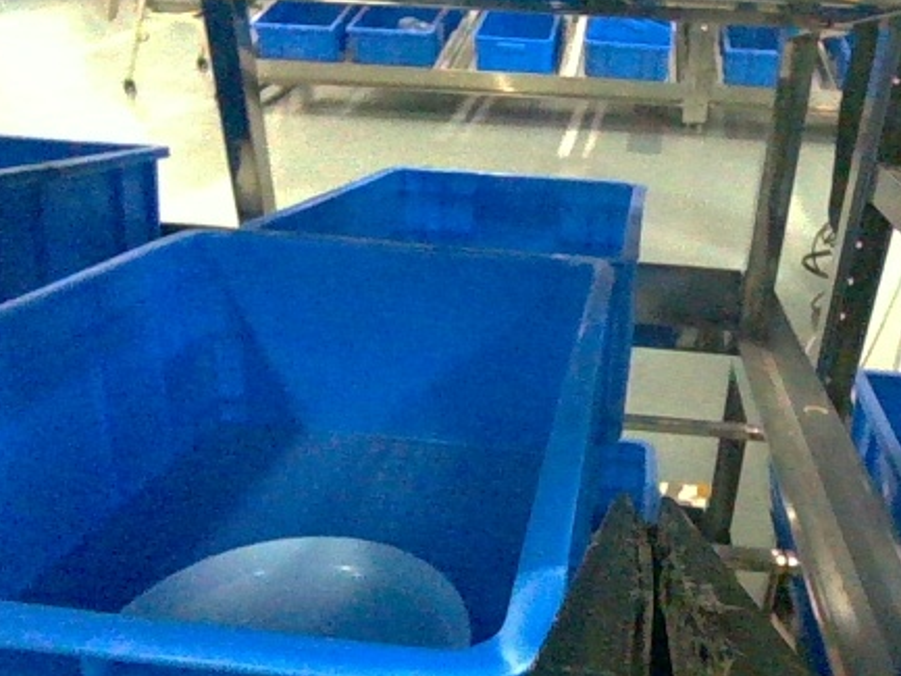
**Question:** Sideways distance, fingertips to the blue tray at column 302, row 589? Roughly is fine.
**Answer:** left: 7in

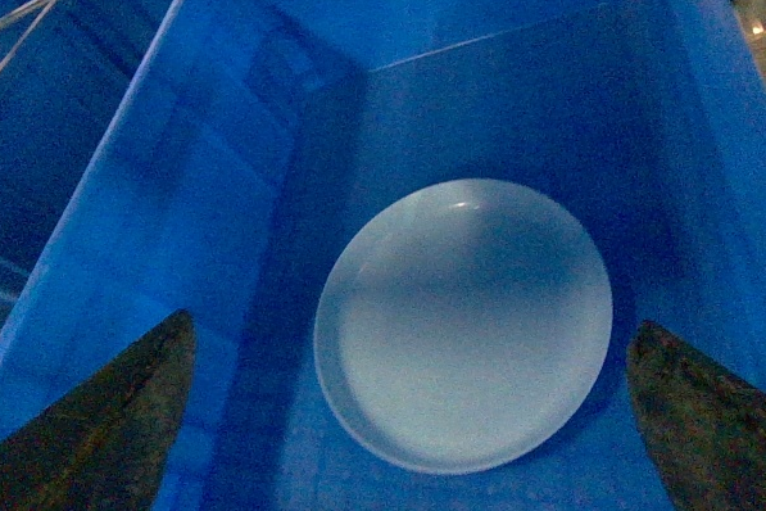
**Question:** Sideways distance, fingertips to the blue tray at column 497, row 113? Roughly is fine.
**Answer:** right: 4in

